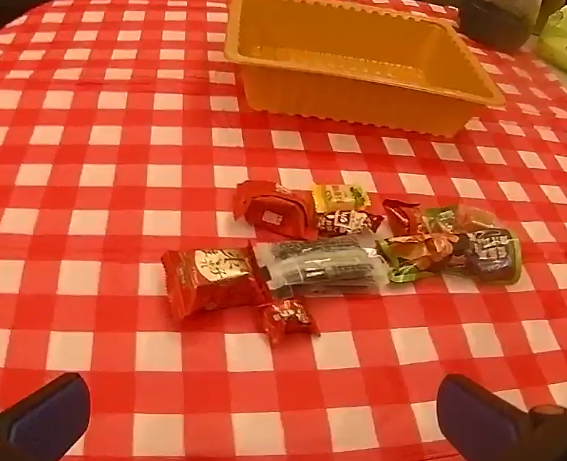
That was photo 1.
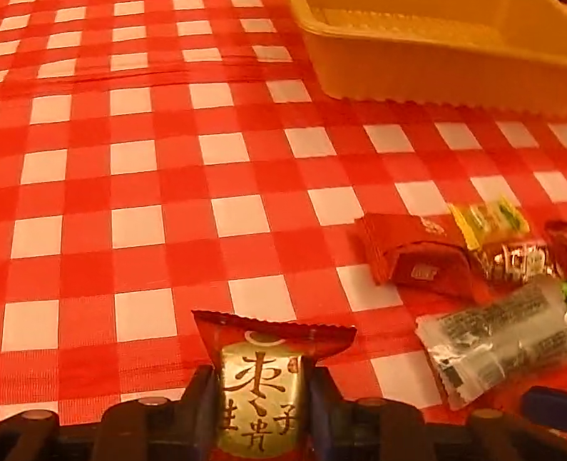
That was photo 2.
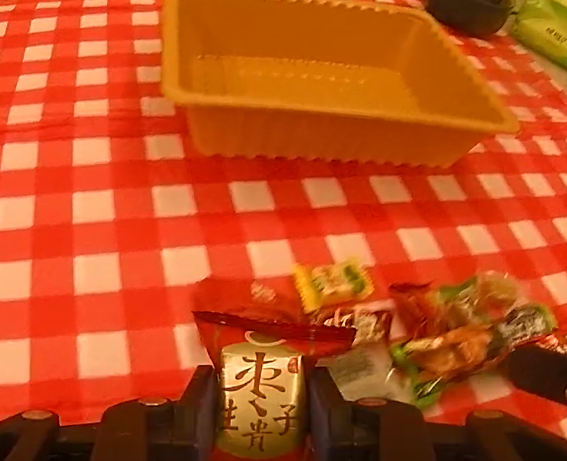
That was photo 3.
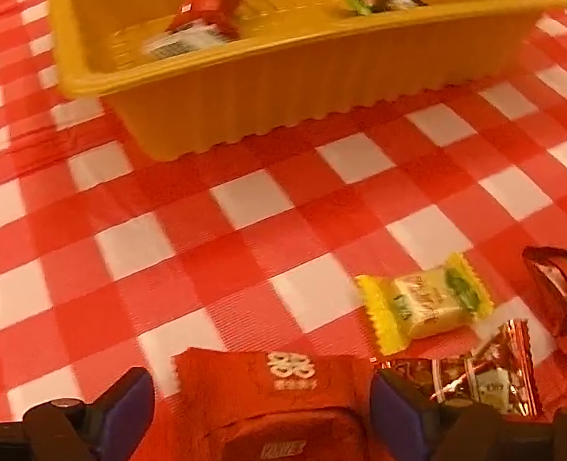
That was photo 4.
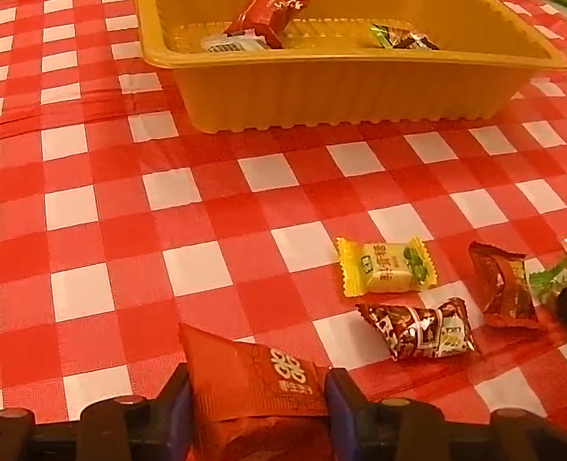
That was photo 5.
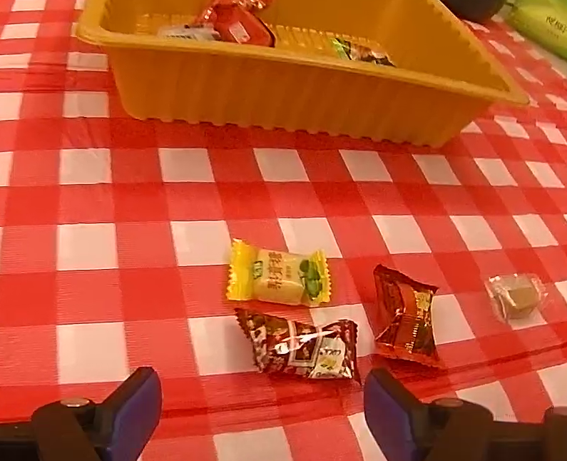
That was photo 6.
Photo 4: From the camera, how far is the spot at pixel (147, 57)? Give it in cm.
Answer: about 28.6 centimetres
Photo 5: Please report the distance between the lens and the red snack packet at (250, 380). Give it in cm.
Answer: about 13.4 centimetres
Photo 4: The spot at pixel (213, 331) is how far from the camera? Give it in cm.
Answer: about 18.9 centimetres
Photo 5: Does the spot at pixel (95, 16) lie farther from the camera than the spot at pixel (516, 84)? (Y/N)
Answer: Y
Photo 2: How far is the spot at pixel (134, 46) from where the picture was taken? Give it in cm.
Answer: about 39.2 centimetres
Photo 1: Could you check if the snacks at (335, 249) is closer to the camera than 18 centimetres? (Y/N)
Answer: N
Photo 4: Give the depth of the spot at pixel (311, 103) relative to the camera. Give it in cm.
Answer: about 25.0 centimetres
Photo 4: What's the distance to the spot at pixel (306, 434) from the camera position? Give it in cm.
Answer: about 14.1 centimetres
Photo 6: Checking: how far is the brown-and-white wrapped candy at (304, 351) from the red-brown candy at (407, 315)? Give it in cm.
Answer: about 5.1 centimetres
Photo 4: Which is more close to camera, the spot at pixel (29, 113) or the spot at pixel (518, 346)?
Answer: the spot at pixel (518, 346)
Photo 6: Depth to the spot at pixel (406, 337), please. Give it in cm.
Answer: about 22.5 centimetres
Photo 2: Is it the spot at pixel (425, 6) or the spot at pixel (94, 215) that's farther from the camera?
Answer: the spot at pixel (425, 6)
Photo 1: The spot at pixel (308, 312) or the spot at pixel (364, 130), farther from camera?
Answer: the spot at pixel (364, 130)
